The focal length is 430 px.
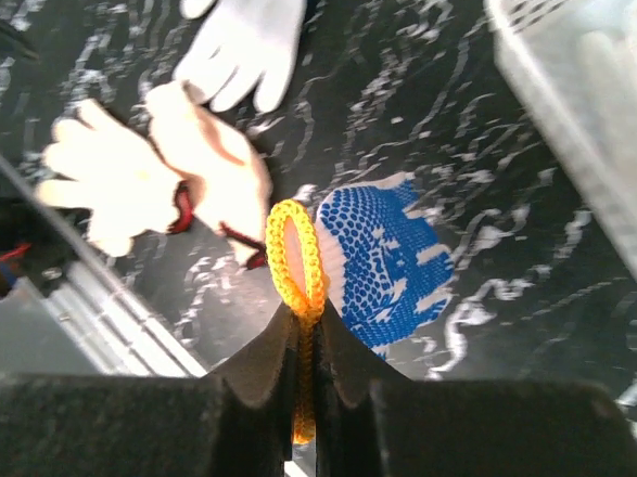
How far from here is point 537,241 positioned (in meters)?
0.319

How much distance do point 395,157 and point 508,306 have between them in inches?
5.84

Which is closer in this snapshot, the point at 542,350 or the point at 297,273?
the point at 297,273

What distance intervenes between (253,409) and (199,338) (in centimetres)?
40.0

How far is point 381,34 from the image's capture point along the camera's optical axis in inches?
14.42

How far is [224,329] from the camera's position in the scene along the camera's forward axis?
1.335ft

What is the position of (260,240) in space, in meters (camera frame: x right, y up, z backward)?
(-0.050, -0.002, -0.372)

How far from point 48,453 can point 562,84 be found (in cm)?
36.9

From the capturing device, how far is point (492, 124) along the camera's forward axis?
33.4 cm

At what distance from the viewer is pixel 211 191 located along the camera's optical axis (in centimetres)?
39.9

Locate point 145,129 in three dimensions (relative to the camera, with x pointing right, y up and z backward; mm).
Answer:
(-181, 114, -445)

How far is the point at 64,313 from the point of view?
47.5 centimetres

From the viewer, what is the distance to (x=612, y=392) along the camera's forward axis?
299 mm

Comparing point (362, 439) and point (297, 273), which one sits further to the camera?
point (297, 273)

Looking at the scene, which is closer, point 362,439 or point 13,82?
point 362,439

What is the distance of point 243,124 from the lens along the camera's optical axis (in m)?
0.408

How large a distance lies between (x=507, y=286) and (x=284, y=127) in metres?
0.234

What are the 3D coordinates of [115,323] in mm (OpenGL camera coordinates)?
(-218, -92, -452)

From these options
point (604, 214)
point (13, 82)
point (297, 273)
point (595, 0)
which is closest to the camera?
point (297, 273)

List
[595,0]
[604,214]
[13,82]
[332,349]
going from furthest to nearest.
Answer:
[13,82] → [595,0] → [604,214] → [332,349]

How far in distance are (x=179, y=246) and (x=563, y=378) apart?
1.165ft

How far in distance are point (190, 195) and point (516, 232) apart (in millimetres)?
283

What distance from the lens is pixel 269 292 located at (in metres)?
0.392
